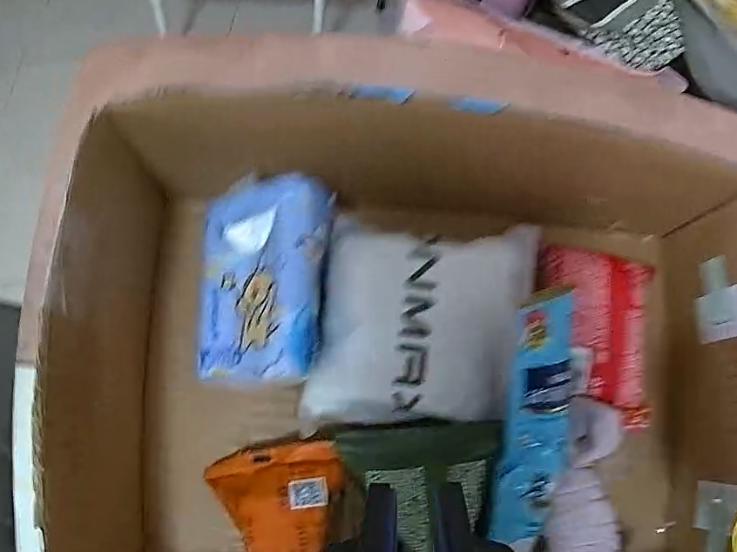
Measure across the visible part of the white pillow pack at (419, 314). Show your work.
Real span ~ 8.5 cm
Endpoints: (415, 419), (422, 239)
Span in the image = sqrt((422 - 415)**2 + (419 - 239)**2) = 180 px
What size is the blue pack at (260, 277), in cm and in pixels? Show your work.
Real span ~ 9.9 cm
Endpoints: (246, 384), (275, 176)
Span in the image = sqrt((275 - 246)**2 + (384 - 176)**2) = 210 px
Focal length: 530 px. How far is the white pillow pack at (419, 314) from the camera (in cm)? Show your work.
Distance from the camera = focal length * real span / span in the image = 530 * 8.5 / 180 = 25.0 cm
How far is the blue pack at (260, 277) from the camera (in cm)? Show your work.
Distance from the camera = focal length * real span / span in the image = 530 * 9.9 / 210 = 25.0 cm
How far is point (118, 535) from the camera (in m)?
0.229
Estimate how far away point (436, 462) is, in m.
0.253
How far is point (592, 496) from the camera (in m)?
0.263
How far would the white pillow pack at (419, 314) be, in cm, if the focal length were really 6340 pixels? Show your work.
Distance from the camera = focal length * real span / span in the image = 6340 * 8.5 / 180 = 299.4 cm
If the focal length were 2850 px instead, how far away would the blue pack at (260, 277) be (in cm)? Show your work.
Distance from the camera = focal length * real span / span in the image = 2850 * 9.9 / 210 = 134.4 cm
